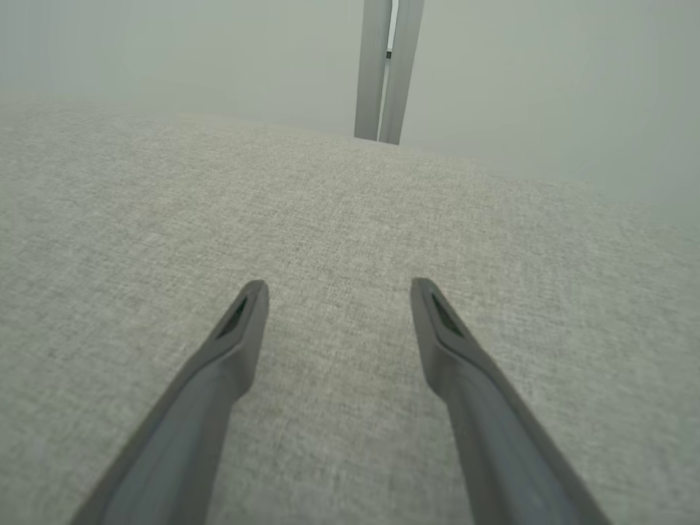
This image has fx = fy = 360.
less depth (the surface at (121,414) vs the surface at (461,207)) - the surface at (121,414)
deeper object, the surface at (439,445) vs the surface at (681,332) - the surface at (681,332)
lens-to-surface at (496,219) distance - 17.4 cm
